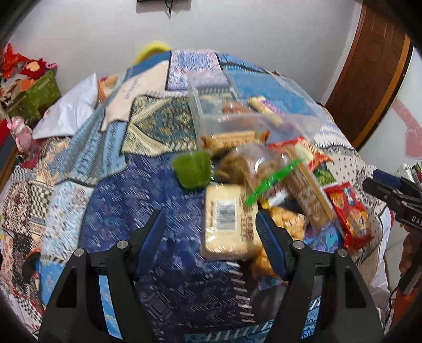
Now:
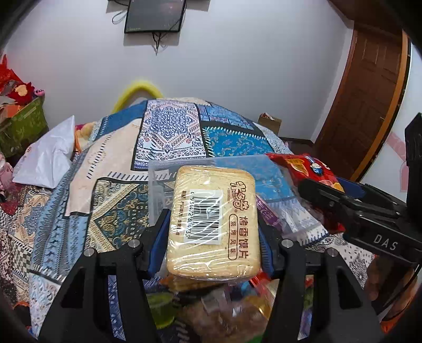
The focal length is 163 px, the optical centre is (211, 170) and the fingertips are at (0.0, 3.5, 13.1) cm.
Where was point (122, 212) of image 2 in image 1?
[160, 116]
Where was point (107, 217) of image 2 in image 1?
[145, 120]
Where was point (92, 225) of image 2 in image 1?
[131, 126]
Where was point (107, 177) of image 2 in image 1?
[145, 95]
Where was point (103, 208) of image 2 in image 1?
[141, 115]
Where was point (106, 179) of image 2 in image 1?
[144, 96]
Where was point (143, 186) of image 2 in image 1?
[177, 100]
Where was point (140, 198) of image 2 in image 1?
[176, 107]
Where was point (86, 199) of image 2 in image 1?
[126, 110]
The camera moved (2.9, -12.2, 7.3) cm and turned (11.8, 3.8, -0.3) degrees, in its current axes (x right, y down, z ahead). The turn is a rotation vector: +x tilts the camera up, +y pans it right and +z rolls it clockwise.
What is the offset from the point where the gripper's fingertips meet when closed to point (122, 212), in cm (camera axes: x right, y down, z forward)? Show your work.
In image 1: (160, 116)
Lens distortion: too large to triangulate
Depth by eye ≈ 24.8 cm
Right of the camera ≈ -15.6 cm
Down from the camera ≈ 7.4 cm
From the fingertips = (right, down, depth) - fingertips = (-15.6, 7.4, 24.8) - (0.0, 3.5, 13.1) = (-15.6, 3.9, 11.7) cm
Between the fingers? no
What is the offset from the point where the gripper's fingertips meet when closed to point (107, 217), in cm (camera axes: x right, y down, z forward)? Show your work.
In image 1: (145, 120)
Lens distortion: too large to triangulate
Depth by eye ≈ 23.8 cm
Right of the camera ≈ -18.6 cm
Down from the camera ≈ 8.3 cm
From the fingertips = (right, down, depth) - fingertips = (-18.6, 8.3, 23.8) - (0.0, 3.5, 13.1) = (-18.6, 4.8, 10.7) cm
Between the fingers? no
